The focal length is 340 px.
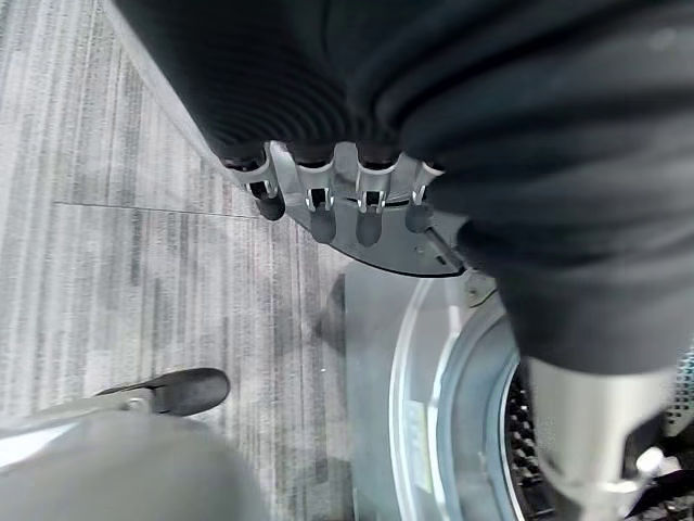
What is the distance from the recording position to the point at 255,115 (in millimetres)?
78

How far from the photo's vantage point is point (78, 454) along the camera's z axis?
0.505 ft

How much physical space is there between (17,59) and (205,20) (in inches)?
27.17

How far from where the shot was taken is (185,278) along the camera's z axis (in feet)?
1.69

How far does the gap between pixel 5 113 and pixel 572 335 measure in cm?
71.1

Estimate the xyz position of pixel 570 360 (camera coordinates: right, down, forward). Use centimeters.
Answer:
(4.3, 1.6, 6.8)

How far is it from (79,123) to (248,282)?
1.099 feet

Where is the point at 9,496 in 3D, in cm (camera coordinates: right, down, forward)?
(-13.8, 8.7, 13.3)

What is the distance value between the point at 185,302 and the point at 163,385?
12.2cm

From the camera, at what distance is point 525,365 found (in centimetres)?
7.9

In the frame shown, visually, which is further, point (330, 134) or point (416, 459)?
point (416, 459)

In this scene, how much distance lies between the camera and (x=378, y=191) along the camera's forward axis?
134 mm

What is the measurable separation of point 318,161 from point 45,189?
554 mm

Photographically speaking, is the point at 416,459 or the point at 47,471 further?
the point at 416,459

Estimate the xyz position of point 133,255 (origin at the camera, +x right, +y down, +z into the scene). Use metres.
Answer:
(-0.321, -0.036, 0.498)

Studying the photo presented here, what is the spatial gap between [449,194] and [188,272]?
0.52 metres

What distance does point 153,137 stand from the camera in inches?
20.79

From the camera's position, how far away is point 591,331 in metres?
0.06

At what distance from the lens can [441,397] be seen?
0.33 m

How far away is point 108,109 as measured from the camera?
1.686ft

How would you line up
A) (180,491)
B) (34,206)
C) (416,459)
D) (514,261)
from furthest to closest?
(34,206)
(416,459)
(180,491)
(514,261)

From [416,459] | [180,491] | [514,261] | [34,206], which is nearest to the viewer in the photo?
[514,261]

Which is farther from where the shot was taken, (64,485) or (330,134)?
(64,485)
